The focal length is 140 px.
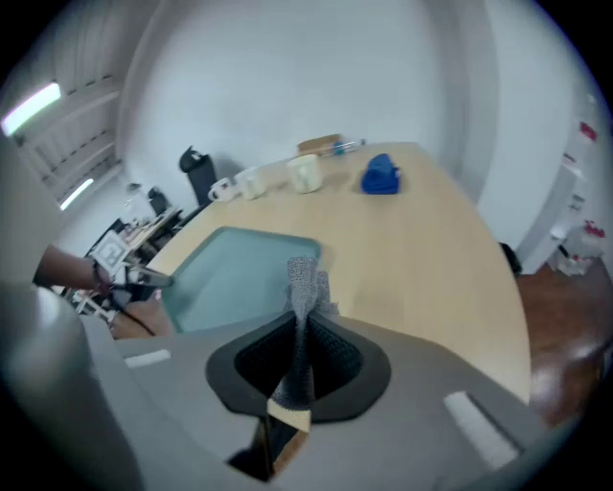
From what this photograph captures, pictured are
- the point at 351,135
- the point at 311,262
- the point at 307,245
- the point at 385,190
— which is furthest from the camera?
the point at 351,135

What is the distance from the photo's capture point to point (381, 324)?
0.13m

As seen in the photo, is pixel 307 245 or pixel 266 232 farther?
pixel 266 232

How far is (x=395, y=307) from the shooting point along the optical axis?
0.14 metres

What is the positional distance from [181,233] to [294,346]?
687 millimetres

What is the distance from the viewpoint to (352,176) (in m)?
0.40

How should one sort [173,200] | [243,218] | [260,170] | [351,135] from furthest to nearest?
1. [173,200]
2. [260,170]
3. [351,135]
4. [243,218]

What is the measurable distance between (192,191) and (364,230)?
2147 mm

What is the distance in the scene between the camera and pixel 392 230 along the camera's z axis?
0.699 ft

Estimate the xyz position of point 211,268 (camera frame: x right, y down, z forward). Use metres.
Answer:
(-0.202, 0.057, 0.277)

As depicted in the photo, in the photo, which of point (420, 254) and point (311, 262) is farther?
point (420, 254)

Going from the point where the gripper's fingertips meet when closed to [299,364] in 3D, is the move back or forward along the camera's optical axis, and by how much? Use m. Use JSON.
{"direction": "back", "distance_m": 0.019}

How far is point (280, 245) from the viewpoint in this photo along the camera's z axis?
0.864 ft

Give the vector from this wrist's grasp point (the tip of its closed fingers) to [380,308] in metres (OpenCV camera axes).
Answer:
(0.091, 0.021, 0.034)

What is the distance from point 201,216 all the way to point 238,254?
1.540 ft

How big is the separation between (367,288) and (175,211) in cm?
176.9

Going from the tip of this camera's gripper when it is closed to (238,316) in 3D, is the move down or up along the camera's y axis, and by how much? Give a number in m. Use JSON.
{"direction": "down", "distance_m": 0.054}

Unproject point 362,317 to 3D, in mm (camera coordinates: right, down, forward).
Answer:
(63, 83, 139)

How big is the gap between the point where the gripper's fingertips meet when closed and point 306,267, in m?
0.04

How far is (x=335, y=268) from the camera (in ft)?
0.64

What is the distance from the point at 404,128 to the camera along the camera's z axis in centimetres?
54.2

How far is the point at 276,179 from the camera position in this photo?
0.60 meters

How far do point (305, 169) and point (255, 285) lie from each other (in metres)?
0.29

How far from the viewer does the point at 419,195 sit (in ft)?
0.84

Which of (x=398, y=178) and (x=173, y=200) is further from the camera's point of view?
(x=173, y=200)

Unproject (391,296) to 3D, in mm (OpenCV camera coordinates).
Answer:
(100, 63, 145)

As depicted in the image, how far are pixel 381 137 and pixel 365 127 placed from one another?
0.345ft
